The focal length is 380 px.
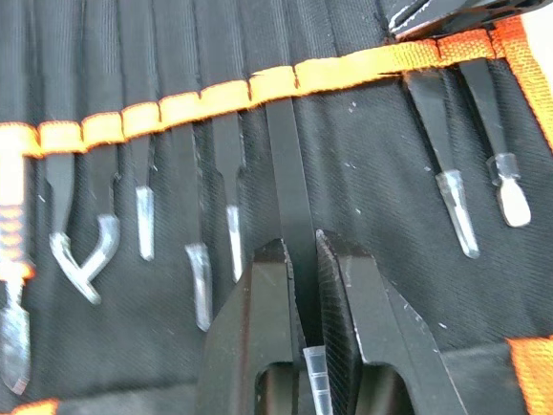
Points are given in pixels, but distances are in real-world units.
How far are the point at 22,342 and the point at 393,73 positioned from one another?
0.480 feet

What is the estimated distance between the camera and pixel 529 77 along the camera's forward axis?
4.64 inches

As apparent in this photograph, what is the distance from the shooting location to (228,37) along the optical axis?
5.28 inches

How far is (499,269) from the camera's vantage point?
0.108 meters

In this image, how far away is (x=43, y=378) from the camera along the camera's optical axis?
0.364 feet

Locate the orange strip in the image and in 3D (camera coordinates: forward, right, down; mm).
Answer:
(347, 70), at (125, 23, -46)

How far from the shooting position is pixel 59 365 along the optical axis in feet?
0.366

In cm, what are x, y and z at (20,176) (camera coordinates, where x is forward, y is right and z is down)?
(12.2, -8.6, -1.0)

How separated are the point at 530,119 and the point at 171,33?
12.5 cm

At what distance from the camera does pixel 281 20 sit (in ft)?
0.439

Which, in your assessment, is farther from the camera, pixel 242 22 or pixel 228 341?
pixel 242 22

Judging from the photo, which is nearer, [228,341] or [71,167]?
[228,341]

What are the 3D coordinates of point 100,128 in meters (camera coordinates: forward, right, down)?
(0.128, -0.061, -0.027)

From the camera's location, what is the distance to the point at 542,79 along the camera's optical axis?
0.116 m

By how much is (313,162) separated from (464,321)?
0.209ft

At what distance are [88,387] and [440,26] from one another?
154 mm

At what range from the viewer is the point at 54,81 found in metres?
0.133

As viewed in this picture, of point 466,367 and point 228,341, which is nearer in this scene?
point 228,341
